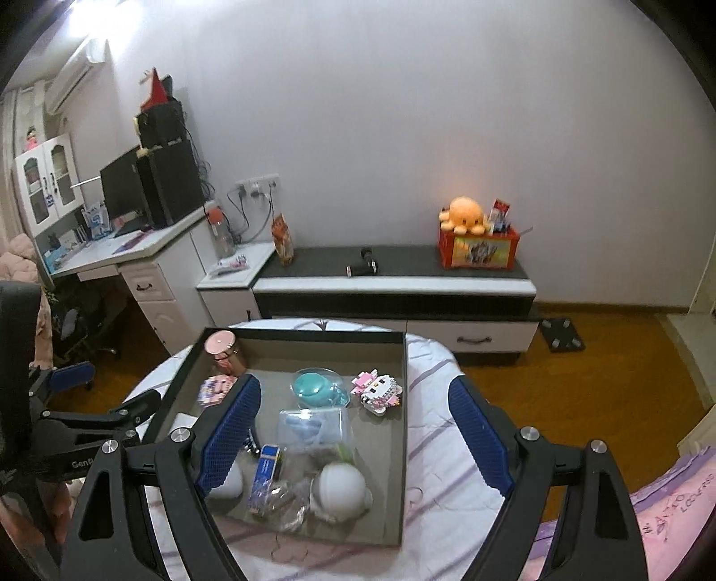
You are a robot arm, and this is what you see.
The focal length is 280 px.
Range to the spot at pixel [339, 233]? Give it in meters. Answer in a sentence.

It's roughly 1.305 m from the lens.

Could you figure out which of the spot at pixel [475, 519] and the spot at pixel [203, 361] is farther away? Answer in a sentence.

That would be the spot at pixel [203, 361].

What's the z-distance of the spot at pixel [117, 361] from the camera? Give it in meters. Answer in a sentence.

It's about 1.361 m away.

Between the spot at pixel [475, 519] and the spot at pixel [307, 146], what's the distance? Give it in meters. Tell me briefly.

Roughly 1.295 m in a straight line.

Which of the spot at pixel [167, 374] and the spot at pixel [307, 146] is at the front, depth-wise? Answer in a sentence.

The spot at pixel [167, 374] is the nearer one.

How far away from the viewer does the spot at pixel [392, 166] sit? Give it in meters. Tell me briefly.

Looks like 1.078 m.

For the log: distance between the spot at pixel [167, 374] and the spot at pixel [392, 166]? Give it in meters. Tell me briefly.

1.115 m or so.

